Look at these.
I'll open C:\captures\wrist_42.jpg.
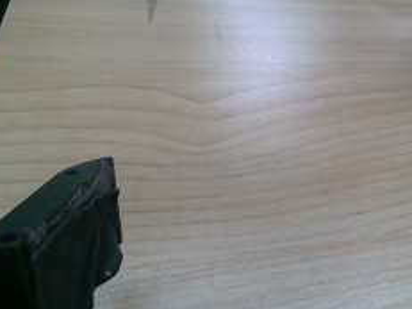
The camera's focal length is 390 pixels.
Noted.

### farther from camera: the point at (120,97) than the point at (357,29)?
Nope.

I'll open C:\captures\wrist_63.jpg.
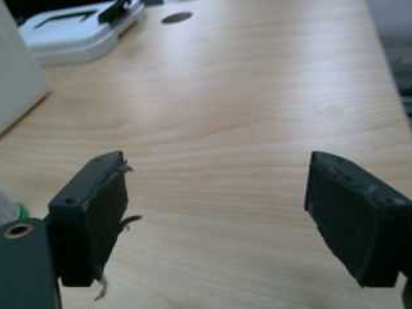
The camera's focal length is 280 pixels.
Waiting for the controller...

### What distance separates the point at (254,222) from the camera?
14.2cm from the camera.

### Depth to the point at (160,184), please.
About 17.2cm from the camera.

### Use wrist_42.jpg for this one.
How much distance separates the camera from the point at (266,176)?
I'd estimate 14.2cm.

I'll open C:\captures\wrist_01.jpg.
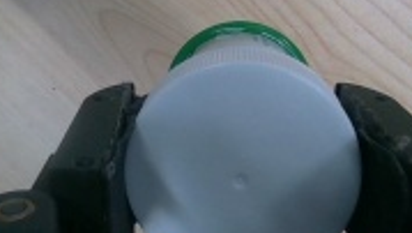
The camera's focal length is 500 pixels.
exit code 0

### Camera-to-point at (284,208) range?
About 8.5cm.

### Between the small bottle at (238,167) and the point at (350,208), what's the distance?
About 2.1cm, straight-line.

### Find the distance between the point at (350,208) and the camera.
I'd estimate 8.5cm.

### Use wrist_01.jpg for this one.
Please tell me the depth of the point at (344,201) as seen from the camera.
Approximately 8.5cm.

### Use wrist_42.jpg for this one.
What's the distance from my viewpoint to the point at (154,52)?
Close to 18.8cm.

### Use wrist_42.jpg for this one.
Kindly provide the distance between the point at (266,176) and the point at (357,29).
12.5cm or so.

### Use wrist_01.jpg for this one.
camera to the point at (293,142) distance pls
Close to 8.1cm.

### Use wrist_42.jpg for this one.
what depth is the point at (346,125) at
16.2cm or so.

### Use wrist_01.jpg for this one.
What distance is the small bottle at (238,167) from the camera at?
The camera is 8.2cm from the small bottle at (238,167).

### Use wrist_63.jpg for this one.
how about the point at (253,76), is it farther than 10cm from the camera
Yep.

